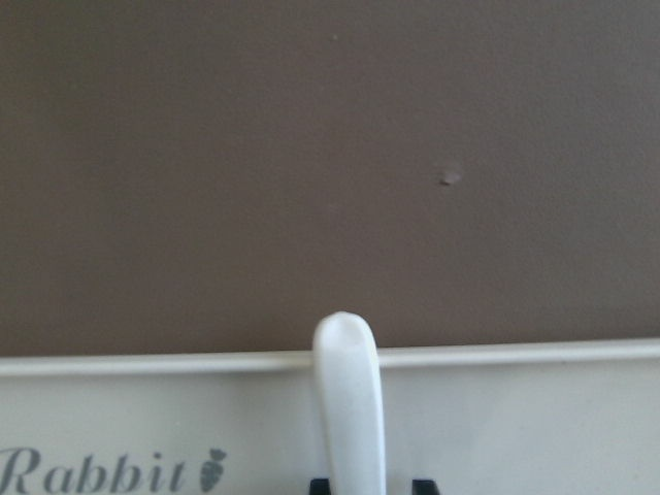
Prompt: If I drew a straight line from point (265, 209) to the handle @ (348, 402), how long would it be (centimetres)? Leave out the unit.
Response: 5.9

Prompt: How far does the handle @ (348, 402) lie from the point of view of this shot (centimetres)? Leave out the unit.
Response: 12.7

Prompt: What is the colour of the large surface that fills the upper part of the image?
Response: The large surface is brown.

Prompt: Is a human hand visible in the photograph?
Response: No, none is visible.

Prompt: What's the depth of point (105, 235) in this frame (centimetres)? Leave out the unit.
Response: 14.2

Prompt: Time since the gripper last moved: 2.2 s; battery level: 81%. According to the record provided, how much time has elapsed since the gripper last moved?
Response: The gripper last moved 2.2 seconds ago.

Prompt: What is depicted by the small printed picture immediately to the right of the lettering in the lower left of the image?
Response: A carrot.

